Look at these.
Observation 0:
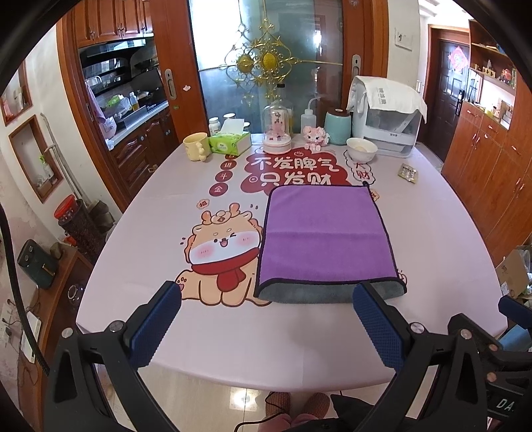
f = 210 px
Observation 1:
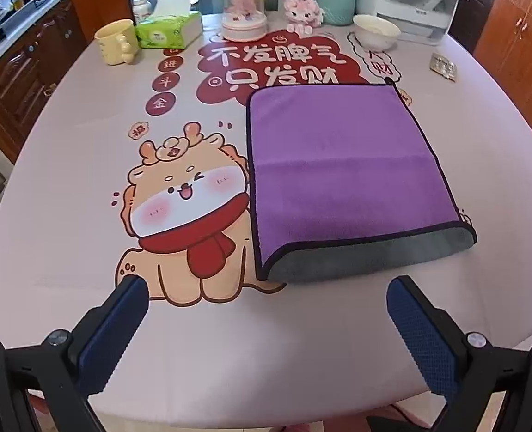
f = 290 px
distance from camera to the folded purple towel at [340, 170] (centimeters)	37
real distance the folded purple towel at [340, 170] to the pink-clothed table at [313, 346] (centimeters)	23
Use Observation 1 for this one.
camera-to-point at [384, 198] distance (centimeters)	35
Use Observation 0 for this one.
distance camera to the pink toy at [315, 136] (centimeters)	68
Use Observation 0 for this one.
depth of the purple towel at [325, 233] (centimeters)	44
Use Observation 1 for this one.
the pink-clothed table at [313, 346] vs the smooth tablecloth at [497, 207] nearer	pink-clothed table
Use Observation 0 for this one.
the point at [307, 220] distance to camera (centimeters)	47
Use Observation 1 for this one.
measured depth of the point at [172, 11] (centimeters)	49
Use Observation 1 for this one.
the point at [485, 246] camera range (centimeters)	32
